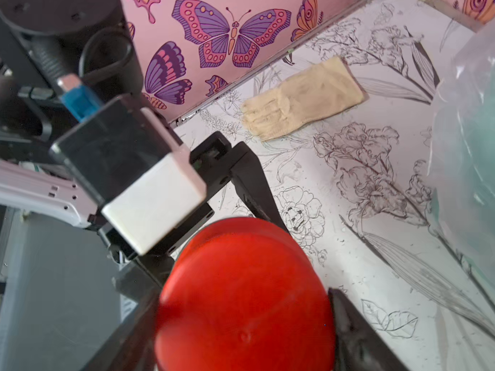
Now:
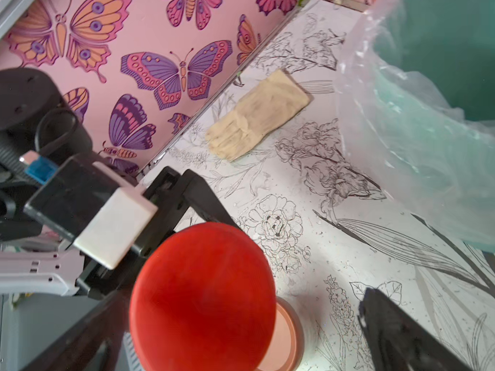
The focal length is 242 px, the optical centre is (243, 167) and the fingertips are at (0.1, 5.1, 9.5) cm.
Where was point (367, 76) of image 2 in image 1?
[490, 89]
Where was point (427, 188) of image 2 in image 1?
out of view
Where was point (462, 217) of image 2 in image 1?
out of view
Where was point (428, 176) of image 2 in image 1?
out of view
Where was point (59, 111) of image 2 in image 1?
[115, 32]
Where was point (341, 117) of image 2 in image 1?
[437, 129]
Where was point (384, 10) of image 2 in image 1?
out of view
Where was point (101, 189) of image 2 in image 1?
[148, 149]
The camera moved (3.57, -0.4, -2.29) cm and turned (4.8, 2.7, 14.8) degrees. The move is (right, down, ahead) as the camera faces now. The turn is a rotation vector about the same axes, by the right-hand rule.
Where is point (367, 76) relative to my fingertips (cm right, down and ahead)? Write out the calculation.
In image 1: (490, 89)
Lens distortion: small
With the camera's turn undone = (490, 89) rotated by (-4.8, -2.7, -14.8) degrees = (438, 59)
Shift in x = 438 - 367 = 71 px
Pixels from centre = 438 - 243 = 195 px
Depth = (focal length · move right - pixels from centre · move ahead) / shift = (242 · 3.57 - 195 · (-2.29)) / 71 = (863.94 - (-446.55)) / 71 = 1310.49 / 71 = 18.5 cm
Right of the camera ≈ 9.5 cm
Down from the camera ≈ -6.5 cm
Offset = (right, down, depth) - fingertips = (9.5, -6.5, 18.5) - (0.1, 5.1, 9.5) = (9.4, -11.6, 9.0) cm
Between the fingers? no
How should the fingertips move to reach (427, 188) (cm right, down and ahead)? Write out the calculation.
In image 1: out of view, so can't triangulate
Depth ≈ 18.5 cm
Right of the camera = (x - centre x) · depth / focal length = (427 - 243) · 18.5 / 242 = 14.1 cm
Down from the camera = (y - centre y) · depth / focal length = (188 - 167) · 18.5 / 242 = 1.6 cm
Offset = (right, down, depth) - fingertips = (14.1, 1.6, 18.5) - (0.1, 5.1, 9.5) = (14.0, -3.5, 9.0) cm
Between the fingers? no
